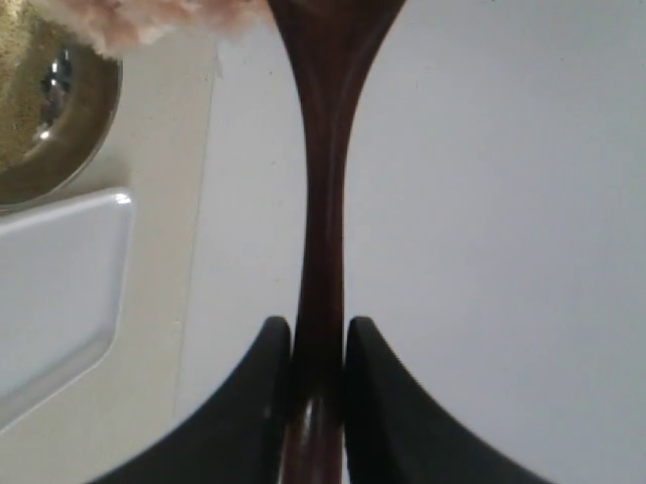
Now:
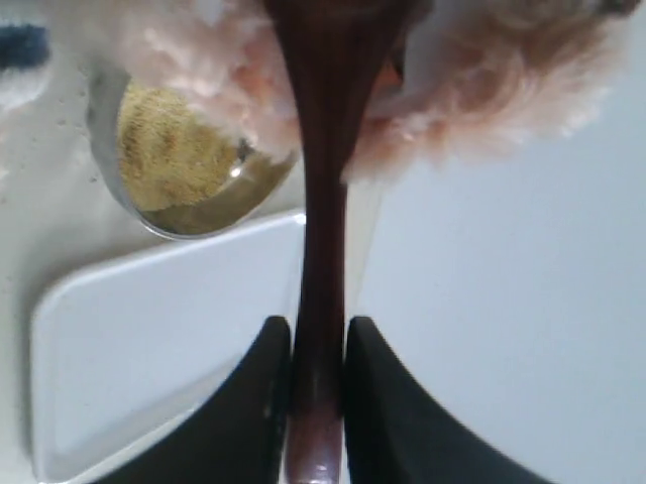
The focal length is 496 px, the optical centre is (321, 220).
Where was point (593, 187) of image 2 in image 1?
[381, 154]
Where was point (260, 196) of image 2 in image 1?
[73, 164]
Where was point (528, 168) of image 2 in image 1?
hidden
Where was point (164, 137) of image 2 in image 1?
out of view
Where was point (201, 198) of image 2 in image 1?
[4, 168]
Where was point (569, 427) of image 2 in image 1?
hidden
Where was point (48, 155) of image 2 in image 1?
out of view
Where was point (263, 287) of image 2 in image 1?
[81, 276]
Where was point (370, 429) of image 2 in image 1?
on the gripper
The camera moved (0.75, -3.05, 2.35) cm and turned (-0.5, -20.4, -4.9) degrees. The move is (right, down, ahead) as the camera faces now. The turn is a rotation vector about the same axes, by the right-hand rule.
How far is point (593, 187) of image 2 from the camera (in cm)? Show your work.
Same point in image 1: (381, 154)
Lens distortion: small
Corrected for the turn = (381, 154) rotated by (0.5, 20.4, 4.9) degrees = (584, 156)
Shift in y = 156 - 187 = -31 px
Pixels from centre = 156 - 220 = -64 px
Depth = (focal length * move down - pixels from centre * move ahead) / shift = (496 * (-3.05) - (-64) * 2.35) / (-31) = (-1512.8 - (-150.4)) / (-31) = -1362.4 / (-31) = 43.9 cm
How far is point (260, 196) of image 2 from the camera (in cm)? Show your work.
Same point in image 1: (73, 164)
Lens distortion: small
Corrected for the turn = (73, 164) rotated by (0.5, 20.4, 4.9) degrees = (272, 154)
Shift in y = 154 - 196 = -42 px
Pixels from centre = 154 - 220 = -66 px
Depth = (focal length * move down - pixels from centre * move ahead) / shift = (496 * (-3.05) - (-66) * 2.35) / (-42) = (-1512.8 - (-155.1)) / (-42) = -1357.7 / (-42) = 32.3 cm
